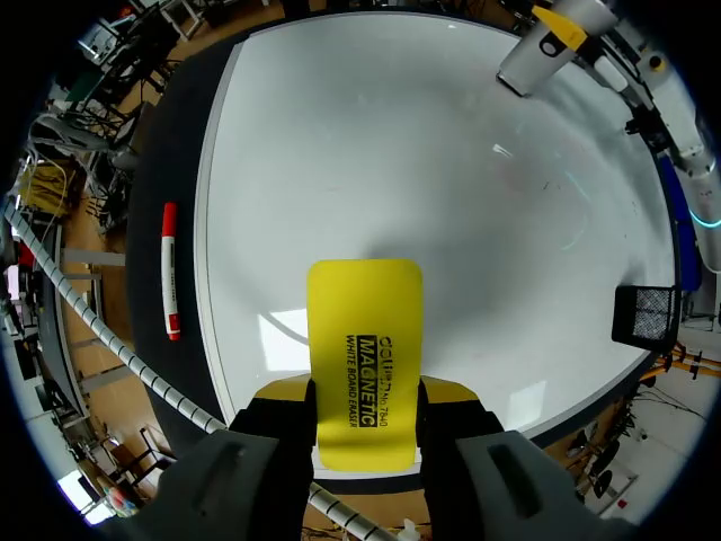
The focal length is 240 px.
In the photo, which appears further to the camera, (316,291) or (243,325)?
(243,325)

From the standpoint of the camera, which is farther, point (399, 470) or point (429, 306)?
point (429, 306)

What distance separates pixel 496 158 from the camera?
0.581ft

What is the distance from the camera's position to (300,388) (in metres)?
0.084

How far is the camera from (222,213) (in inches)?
7.10

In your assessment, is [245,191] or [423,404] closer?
[423,404]

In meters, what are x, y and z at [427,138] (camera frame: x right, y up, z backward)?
(0.054, 0.120, -0.178)

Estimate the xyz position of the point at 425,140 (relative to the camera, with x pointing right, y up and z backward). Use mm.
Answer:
(51, 118, -178)

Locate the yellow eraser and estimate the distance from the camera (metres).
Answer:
(363, 327), 0.092 metres

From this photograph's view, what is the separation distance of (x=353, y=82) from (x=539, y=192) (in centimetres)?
21.3

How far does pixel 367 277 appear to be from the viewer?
0.310 ft

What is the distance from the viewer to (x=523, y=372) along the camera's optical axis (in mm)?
176

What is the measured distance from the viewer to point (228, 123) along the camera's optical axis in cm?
18.1

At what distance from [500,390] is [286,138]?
0.303m

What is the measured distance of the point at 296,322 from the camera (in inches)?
7.03

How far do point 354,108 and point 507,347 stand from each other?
256 mm

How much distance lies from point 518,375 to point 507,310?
68 mm

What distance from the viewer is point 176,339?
18.7 centimetres
